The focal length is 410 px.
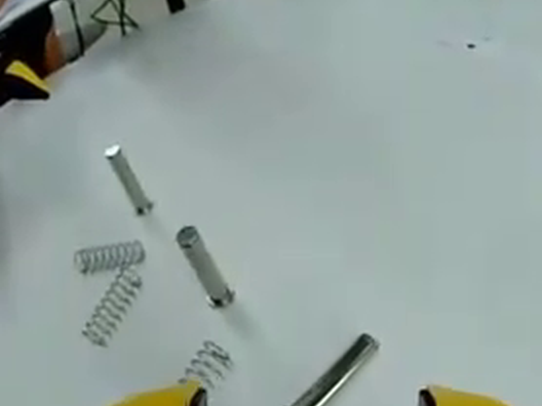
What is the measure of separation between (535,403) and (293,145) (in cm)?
24.8

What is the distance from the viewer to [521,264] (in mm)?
206

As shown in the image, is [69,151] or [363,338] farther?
[69,151]

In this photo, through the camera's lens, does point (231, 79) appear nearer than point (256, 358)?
No

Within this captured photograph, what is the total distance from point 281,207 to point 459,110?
177mm

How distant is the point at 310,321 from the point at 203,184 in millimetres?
144

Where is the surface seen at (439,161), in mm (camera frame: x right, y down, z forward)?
(121, -31, 280)

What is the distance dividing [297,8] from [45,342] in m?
0.541

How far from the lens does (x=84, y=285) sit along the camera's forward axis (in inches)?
10.28

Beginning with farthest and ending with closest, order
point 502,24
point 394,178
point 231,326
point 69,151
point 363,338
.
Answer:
point 502,24
point 69,151
point 394,178
point 231,326
point 363,338

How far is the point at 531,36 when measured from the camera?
16.07 inches

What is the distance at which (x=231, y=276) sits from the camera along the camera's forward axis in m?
0.244

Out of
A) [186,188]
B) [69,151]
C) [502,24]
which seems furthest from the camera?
[502,24]

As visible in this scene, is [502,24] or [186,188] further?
[502,24]

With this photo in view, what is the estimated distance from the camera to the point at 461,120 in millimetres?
309

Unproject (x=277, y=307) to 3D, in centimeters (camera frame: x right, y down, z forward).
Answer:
(0.3, 5.7, 22.2)

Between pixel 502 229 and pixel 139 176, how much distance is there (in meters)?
0.279

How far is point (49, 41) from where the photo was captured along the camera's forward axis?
3.334ft

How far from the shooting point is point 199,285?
0.800 feet

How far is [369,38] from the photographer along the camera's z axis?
0.450 m

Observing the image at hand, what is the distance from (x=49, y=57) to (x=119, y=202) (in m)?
0.974

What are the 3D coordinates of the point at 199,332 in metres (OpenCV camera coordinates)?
(-0.040, 0.072, 0.220)

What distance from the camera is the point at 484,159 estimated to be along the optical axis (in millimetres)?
273
